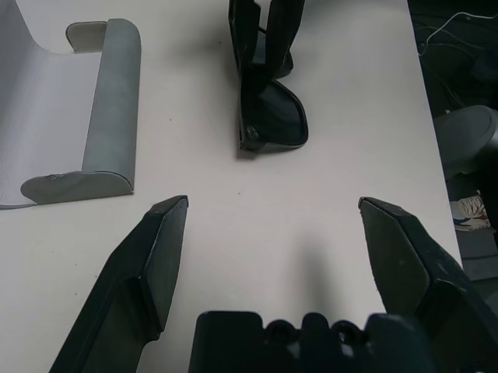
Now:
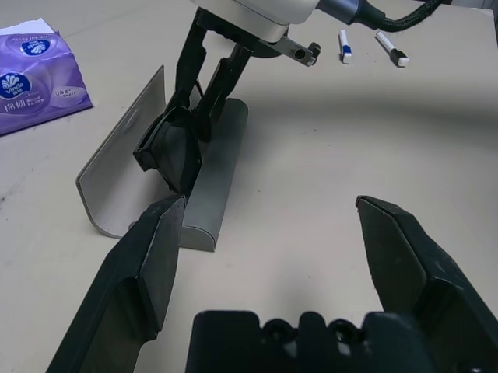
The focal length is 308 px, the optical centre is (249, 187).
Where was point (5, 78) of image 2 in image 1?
out of view
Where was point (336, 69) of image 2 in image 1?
out of view
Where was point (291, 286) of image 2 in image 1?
[222, 207]
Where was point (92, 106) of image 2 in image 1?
out of view
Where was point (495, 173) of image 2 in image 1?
[399, 55]
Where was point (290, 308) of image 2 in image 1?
[225, 228]
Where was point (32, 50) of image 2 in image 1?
out of view
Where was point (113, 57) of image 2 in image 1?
out of view
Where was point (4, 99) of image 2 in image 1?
out of view
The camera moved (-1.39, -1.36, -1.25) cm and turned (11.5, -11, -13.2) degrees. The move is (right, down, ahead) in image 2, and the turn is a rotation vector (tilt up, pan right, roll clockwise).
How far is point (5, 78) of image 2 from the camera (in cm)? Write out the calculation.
In image 1: out of view, so can't triangulate
Depth by eye ≈ 25.9 cm
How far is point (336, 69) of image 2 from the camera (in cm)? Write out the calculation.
In image 1: out of view, so can't triangulate
Depth by eye ≈ 39.1 cm
